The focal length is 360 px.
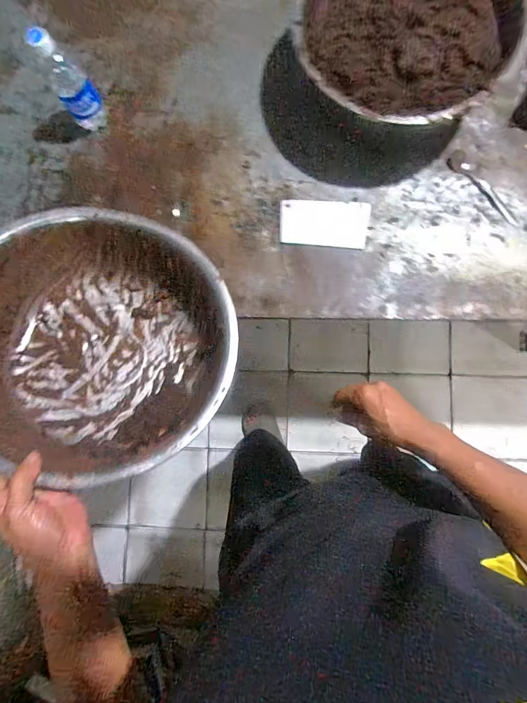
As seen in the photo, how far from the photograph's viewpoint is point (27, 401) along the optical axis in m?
0.513

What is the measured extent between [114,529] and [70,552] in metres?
1.126

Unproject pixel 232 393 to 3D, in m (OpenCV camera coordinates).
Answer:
(-0.118, 0.161, 1.373)

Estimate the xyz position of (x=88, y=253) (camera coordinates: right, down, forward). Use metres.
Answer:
(-0.269, -0.149, 0.550)

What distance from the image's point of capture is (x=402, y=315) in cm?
62.9

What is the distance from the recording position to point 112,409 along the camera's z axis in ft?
1.786

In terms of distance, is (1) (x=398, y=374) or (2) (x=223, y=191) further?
(1) (x=398, y=374)

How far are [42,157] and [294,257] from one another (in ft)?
1.665

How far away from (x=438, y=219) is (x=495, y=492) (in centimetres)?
46.1

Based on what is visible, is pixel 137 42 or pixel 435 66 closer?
pixel 435 66

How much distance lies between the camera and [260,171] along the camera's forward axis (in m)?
0.653

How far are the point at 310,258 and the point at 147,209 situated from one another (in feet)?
1.068

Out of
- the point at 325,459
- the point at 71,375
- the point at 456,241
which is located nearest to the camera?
the point at 71,375

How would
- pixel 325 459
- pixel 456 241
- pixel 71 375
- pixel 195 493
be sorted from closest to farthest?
1. pixel 71 375
2. pixel 456 241
3. pixel 325 459
4. pixel 195 493

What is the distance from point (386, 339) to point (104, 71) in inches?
43.96

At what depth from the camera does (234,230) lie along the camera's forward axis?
64.6 cm

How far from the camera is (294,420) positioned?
1.389 metres

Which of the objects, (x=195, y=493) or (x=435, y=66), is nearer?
(x=435, y=66)

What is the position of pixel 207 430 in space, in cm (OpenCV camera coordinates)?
(-21.2, 30.2, 137.1)

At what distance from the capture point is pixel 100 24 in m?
0.655

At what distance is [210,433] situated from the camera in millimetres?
1372

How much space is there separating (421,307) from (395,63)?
39.3 cm

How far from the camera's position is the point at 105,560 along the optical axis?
4.339ft
